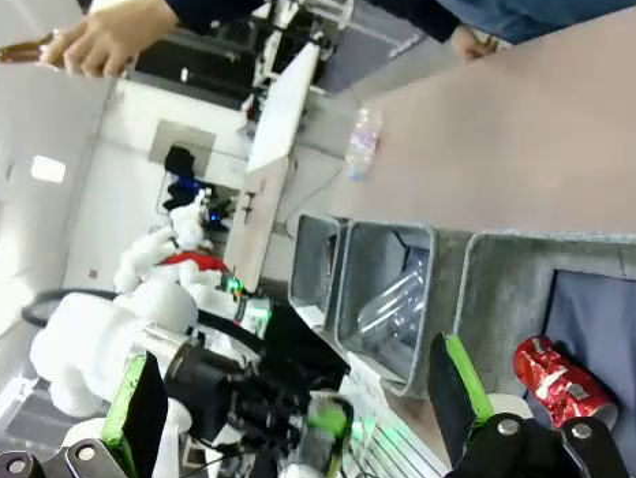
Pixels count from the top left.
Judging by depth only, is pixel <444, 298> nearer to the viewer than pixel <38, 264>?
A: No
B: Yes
B: Yes
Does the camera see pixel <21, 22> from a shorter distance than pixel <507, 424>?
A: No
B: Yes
A: No
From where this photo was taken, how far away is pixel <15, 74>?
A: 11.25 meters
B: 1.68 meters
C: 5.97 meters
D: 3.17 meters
D: 3.17 meters
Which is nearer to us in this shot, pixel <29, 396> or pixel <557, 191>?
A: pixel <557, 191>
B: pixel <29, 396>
A: pixel <557, 191>
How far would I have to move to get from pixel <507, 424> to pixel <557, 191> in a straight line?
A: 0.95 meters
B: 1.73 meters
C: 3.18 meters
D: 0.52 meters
D: 0.52 meters
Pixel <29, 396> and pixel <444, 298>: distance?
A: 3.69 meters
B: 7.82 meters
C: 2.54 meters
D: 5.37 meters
D: 5.37 meters
